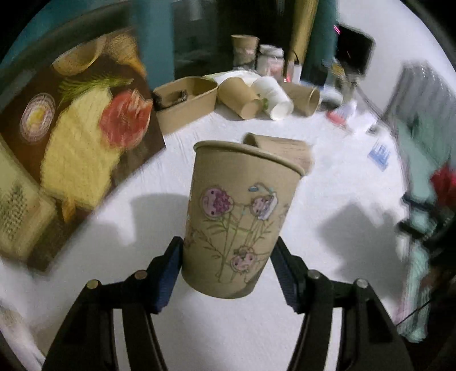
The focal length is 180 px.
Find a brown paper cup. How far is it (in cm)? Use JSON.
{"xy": [242, 187], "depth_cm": 7.9}
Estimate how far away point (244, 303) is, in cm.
16.7
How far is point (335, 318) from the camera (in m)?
0.146
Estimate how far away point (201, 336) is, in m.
0.144
